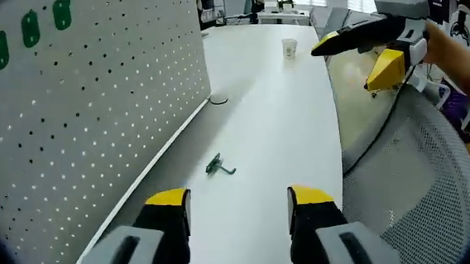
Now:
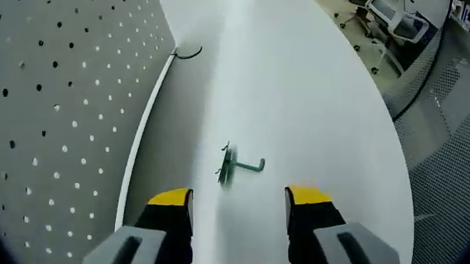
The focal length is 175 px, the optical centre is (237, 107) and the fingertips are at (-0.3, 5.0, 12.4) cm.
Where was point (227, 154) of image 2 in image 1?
[216, 159]
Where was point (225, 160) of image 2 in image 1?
[214, 161]
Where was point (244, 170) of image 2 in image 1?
[223, 171]
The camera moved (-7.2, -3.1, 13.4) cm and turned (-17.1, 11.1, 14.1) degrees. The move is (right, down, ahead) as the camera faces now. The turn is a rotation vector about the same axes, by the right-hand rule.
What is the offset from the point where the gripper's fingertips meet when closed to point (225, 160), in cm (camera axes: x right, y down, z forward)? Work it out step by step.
In image 1: (214, 161)
Lens distortion: small
Without the rotation = (214, 161) rotated by (17.1, -11.1, -14.1) degrees = (188, 117)
Shift in y = 117 − 160 = -43 px
Pixels from centre = 117 − 107 = 10 px
Depth = (focal length × move down − pixels from centre × move ahead) / shift = (175 × (-3.1) − 10 × 13.4) / (-43) = (-542.5 − 134) / (-43) = -676.5 / (-43) = 15.7 cm
Right of the camera ≈ -1.1 cm
Down from the camera ≈ 5.0 cm
From the fingertips = (right, down, depth) − fingertips = (-1.1, 5.0, 15.7) − (-0.3, 5.0, 12.4) = (-0.8, 0.0, 3.3) cm
Between the fingers? no
